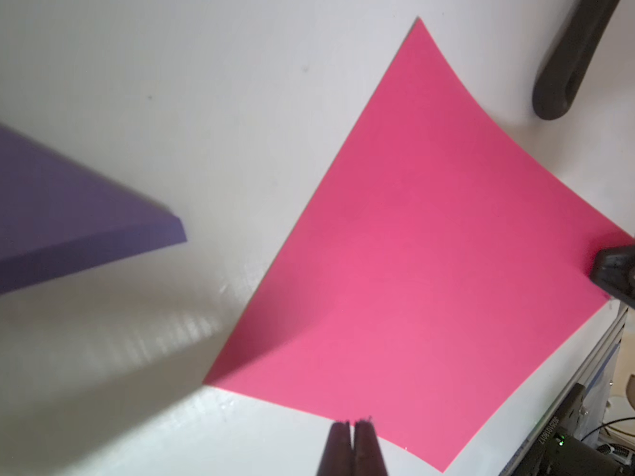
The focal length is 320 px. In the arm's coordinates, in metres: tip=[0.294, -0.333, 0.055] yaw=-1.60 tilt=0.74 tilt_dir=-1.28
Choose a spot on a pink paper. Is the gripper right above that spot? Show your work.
Pink paper: pixel (425, 289)
Going straight down, the gripper lands at: (287, 378)
Error right in the picture ≈ 0.068 m
Error up in the picture ≈ 0.021 m
Picture right, in the arm's axes = (cos(yaw), sin(yaw)) = (cos(-1.60), sin(-1.60)) = (-0.029, -1.000)
Picture up, in the arm's axes = (-sin(yaw), cos(yaw)) = (1.000, -0.029)
Move = error right × picture right + error up × picture up = 0.068 × (-0.029, -1.000) + 0.021 × (1.000, -0.029) = (0.019, -0.069) m
Target = tip + move = (0.294, -0.333) + (0.019, -0.069) = (0.313, -0.402) m
Distance to move = √(0.019² + (-0.069)²) = 0.072 m
Lined up (within 0.02 m)? 0.072 ≥ 0.02, so no
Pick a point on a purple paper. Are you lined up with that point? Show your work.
Purple paper: pixel (8, 218)
Going straight down, the gripper lands at: (287, 378)
Error right in the picture ≈ -0.063 m
Error up in the picture ≈ 0.064 m
Picture right, in the arm's axes = (cos(yaw), sin(yaw)) = (cos(-1.60), sin(-1.60)) = (-0.029, -1.000)
Picture up, in the arm's axes = (-sin(yaw), cos(yaw)) = (1.000, -0.029)
Move = error right × picture right + error up × picture up = -0.063 × (-0.029, -1.000) + 0.064 × (1.000, -0.029) = (0.066, 0.061) m
Target = tip + move = (0.294, -0.333) + (0.066, 0.061) = (0.360, -0.272) m
Distance to move = √(0.066² + 0.061²) = 0.090 m
Lined up (within 0.02 m)? 0.090 ≥ 0.02, so no
